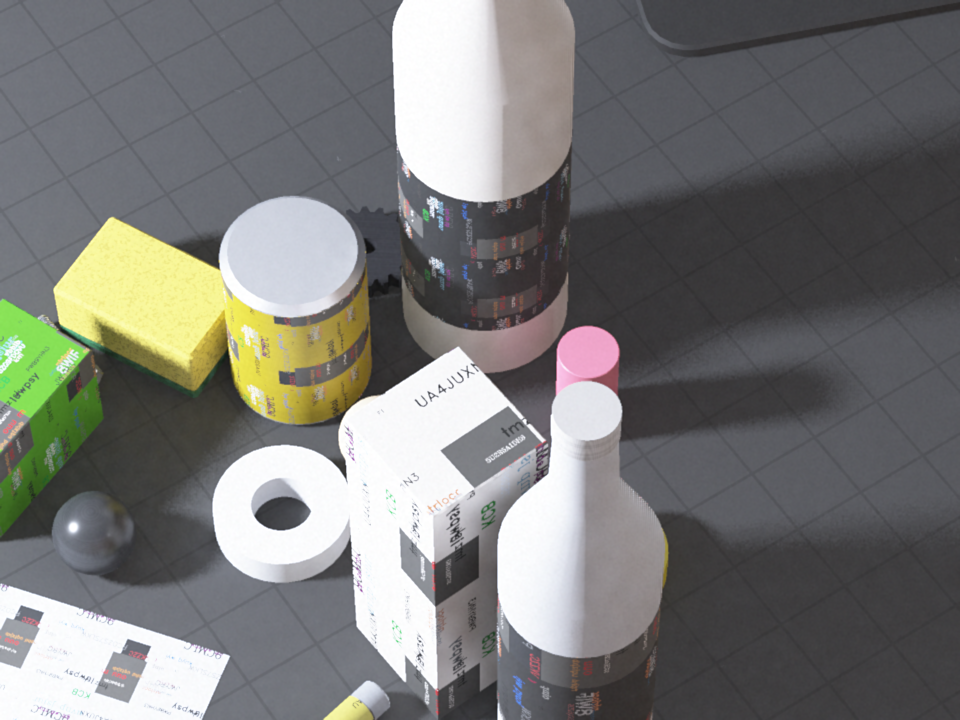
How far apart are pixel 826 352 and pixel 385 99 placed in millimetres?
291

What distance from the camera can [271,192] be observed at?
2015 millimetres

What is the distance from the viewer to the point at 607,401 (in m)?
1.582

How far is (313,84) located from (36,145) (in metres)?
0.157

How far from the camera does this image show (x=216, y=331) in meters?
1.924

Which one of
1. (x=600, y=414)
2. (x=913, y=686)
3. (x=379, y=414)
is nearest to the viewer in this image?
(x=600, y=414)

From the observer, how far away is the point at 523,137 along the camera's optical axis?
5.850 ft

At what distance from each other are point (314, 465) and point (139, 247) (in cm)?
15.6

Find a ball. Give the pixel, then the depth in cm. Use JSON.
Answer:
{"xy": [94, 533], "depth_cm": 185.0}

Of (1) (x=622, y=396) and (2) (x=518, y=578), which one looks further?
(1) (x=622, y=396)

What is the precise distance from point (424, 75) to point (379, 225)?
0.240m

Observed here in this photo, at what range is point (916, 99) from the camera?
6.719 ft

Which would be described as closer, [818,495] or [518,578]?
[518,578]

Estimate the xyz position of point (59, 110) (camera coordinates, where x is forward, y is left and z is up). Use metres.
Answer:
(2.046, 0.233, 0.138)

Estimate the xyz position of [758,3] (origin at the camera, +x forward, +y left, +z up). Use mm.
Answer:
(2073, -157, 200)

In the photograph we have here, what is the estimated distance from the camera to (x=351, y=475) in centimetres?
173.7

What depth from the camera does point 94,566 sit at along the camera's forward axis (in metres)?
1.858

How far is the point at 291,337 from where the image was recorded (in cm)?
185.8
